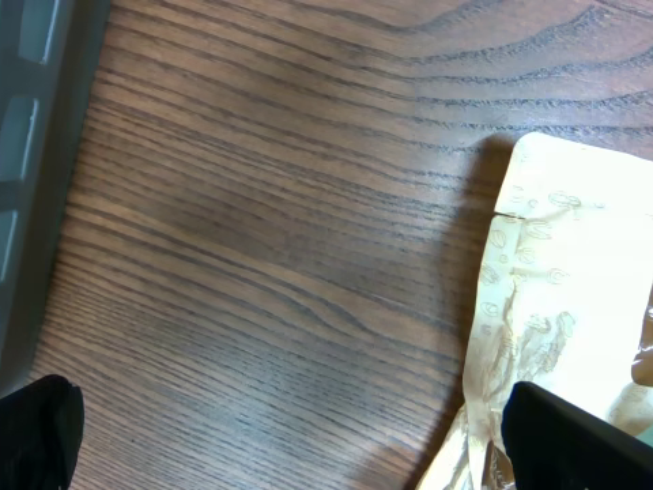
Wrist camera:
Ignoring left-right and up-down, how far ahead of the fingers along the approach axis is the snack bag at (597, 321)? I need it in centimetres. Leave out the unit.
3
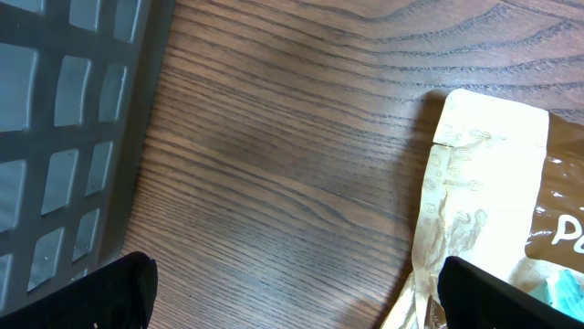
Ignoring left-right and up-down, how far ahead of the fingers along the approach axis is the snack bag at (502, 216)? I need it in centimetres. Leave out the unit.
3
